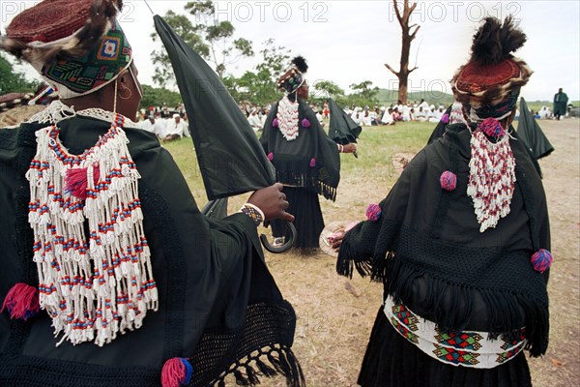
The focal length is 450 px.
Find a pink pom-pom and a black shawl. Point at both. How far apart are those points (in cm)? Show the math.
Pink pom-pom: pixel (79, 181), depth ≈ 90.1 cm
Black shawl: pixel (455, 248), depth ≈ 126.0 cm
Difference across the image ≈ 89.5 cm
Depth difference = 126.0 − 90.1 = 35.9 cm
Straight-line distance = √(difference across the image² + depth difference²) = √(89.5² + 35.9²) = 96.4 cm
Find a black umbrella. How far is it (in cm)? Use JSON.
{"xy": [217, 129], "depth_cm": 112.4}
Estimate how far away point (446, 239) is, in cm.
127.0
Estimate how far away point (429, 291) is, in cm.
125.5
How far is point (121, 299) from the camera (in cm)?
93.2
